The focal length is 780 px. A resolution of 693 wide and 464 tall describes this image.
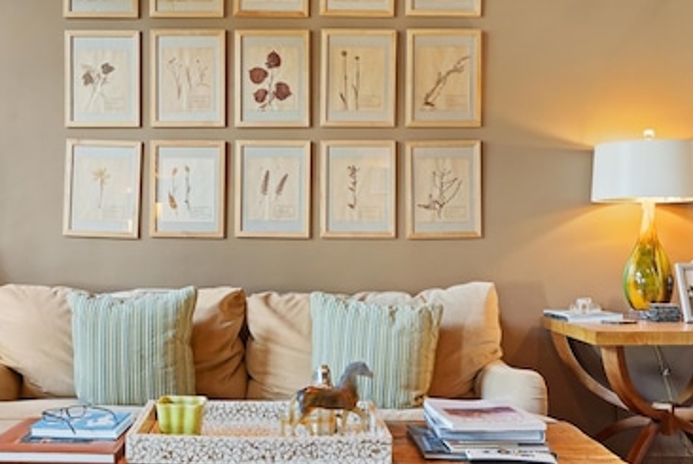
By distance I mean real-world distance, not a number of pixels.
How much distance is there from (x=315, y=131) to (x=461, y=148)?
640mm

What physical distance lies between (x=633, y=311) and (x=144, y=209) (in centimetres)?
215

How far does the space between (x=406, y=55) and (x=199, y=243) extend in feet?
4.00

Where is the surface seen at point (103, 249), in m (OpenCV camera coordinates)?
(-1.07, 0.07, 3.35)

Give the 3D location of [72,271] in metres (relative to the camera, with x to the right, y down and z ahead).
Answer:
(-1.21, 0.18, 3.34)

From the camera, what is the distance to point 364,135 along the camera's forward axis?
3456mm

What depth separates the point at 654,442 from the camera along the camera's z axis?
354 cm

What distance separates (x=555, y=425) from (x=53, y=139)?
2.40 metres

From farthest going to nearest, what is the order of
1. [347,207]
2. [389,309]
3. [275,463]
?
[347,207]
[389,309]
[275,463]

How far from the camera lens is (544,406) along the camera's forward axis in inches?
107

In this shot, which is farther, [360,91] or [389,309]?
[360,91]

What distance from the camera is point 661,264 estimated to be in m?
3.35

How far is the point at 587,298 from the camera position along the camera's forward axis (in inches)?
138

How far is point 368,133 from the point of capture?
136 inches

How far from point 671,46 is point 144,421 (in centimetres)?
289

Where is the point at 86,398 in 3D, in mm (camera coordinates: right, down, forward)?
(-940, 602, 2725)

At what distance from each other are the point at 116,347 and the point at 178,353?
0.74 feet

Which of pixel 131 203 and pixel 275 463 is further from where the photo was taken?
pixel 131 203

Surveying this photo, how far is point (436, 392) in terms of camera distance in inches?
119

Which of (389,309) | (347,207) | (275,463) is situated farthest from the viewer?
(347,207)

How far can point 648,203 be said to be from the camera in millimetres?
3417

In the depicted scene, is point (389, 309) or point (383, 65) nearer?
point (389, 309)

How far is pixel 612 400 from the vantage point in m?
3.29
